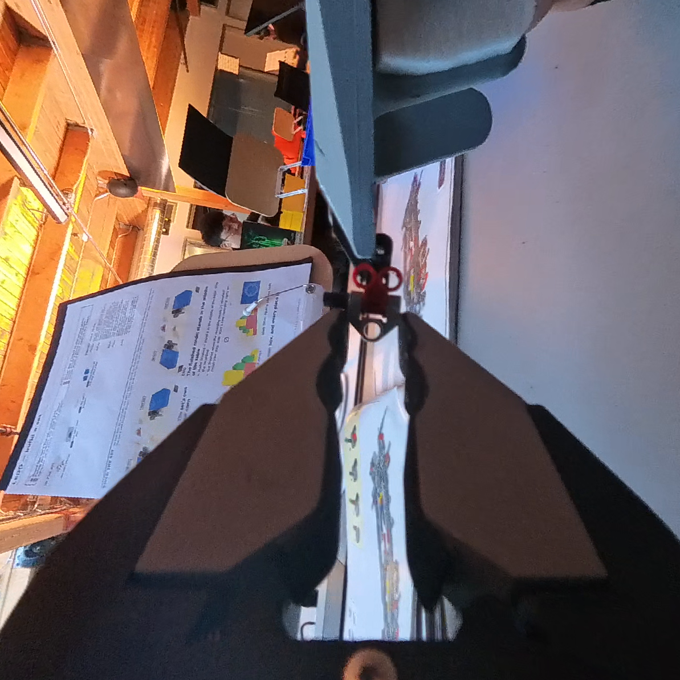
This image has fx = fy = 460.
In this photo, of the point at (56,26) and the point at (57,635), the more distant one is the point at (56,26).
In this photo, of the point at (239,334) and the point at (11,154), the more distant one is the point at (11,154).
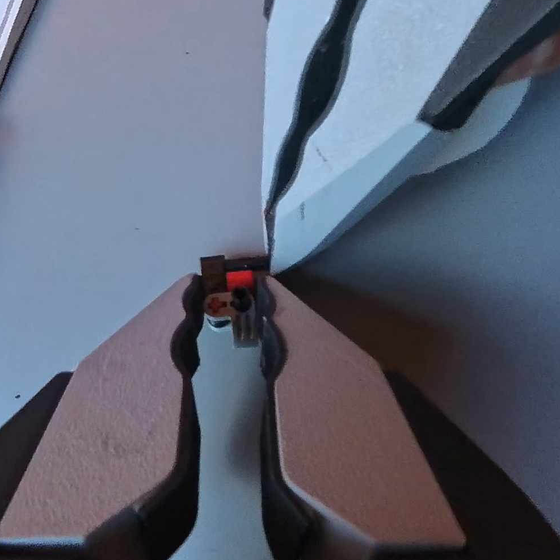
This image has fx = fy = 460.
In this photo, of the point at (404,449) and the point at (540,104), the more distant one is the point at (540,104).
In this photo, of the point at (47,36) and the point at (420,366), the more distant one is the point at (47,36).
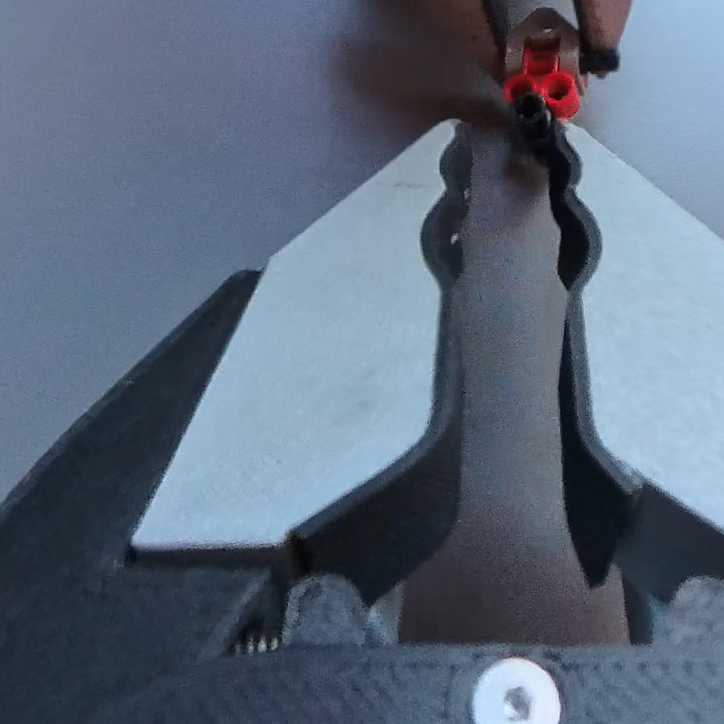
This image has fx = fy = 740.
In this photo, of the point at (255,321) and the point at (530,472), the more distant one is the point at (530,472).
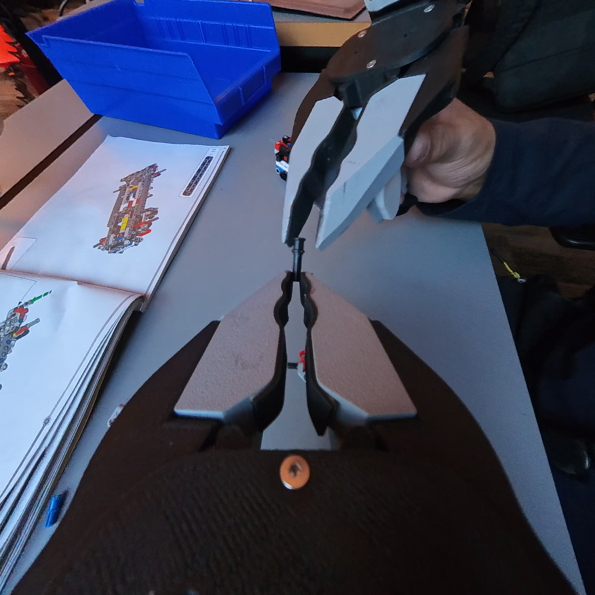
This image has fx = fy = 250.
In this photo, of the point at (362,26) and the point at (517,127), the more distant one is the point at (362,26).
